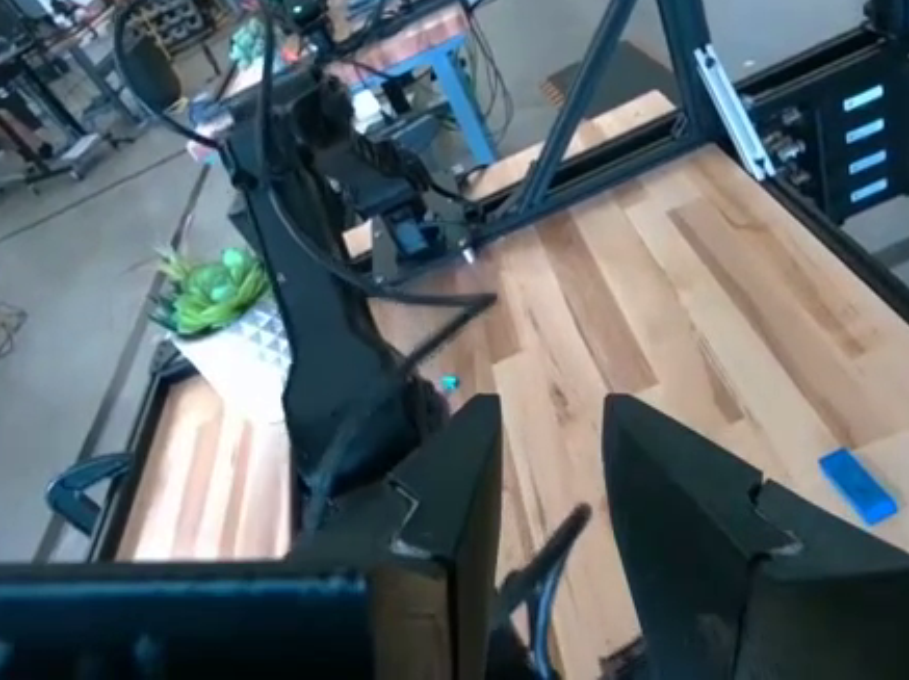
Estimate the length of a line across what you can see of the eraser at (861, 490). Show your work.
True span ~ 5.1 cm
Edges: (831, 453), (885, 519)
Span in the image = sqrt((885 - 831)**2 + (519 - 453)**2) = 85 px
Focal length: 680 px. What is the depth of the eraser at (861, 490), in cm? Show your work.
Depth = focal length * true span / span in the image = 680 * 5.1 / 85 = 40.8 cm
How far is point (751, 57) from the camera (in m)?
2.752
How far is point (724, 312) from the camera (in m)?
0.579
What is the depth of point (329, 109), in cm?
39.3
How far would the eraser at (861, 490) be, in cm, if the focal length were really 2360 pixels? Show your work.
Depth = focal length * true span / span in the image = 2360 * 5.1 / 85 = 141.6 cm
